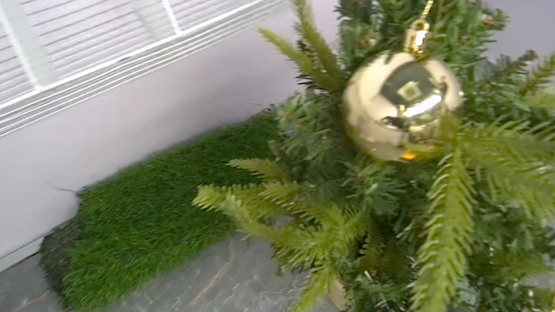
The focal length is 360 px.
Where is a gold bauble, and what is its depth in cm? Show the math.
Position in the image: (404, 90)
Edges: (354, 74), (438, 129)
Size in pixels = √((438 - 354)² + (129 - 74)²) = 100 px
True size ≈ 4.7 cm
Depth = focal length × true size / size in pixels = 360 × 4.7 / 100 = 16.9 cm
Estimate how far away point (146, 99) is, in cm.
53.9
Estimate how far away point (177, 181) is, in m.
0.540
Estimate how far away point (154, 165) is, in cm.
55.8
